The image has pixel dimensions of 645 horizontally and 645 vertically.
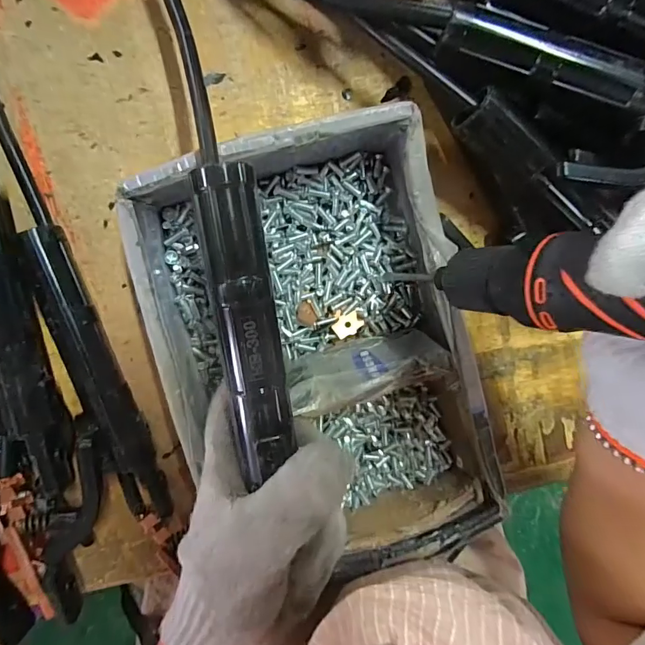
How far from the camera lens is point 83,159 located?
259 millimetres

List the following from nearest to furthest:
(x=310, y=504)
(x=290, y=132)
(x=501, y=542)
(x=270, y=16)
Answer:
(x=310, y=504) → (x=290, y=132) → (x=270, y=16) → (x=501, y=542)

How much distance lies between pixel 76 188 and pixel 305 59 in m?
0.168

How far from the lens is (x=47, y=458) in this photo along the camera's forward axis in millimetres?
234

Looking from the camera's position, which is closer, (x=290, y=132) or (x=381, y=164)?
(x=290, y=132)

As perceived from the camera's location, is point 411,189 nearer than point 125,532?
Yes

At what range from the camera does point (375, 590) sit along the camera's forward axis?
0.204 meters

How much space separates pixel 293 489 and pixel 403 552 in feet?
0.387

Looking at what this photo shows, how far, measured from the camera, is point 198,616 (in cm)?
19.5

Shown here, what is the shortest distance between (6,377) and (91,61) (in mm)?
195

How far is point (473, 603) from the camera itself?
8.04 inches

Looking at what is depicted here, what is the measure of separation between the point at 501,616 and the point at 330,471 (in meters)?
0.103

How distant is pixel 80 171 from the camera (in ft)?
0.850

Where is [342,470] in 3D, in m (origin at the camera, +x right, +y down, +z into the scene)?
(0.008, 0.064, 0.187)

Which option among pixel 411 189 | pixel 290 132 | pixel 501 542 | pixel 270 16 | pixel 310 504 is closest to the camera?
pixel 310 504

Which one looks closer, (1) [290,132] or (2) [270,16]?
(1) [290,132]

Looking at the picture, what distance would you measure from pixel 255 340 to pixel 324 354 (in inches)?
3.84

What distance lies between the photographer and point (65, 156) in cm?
25.7

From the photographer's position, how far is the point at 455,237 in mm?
298

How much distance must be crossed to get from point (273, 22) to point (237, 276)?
18.8 centimetres

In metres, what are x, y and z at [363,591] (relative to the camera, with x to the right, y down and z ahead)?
(0.019, 0.128, 0.205)

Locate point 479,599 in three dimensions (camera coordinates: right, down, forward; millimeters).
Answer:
(72, 129, 205)

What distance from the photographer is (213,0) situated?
26.2 centimetres
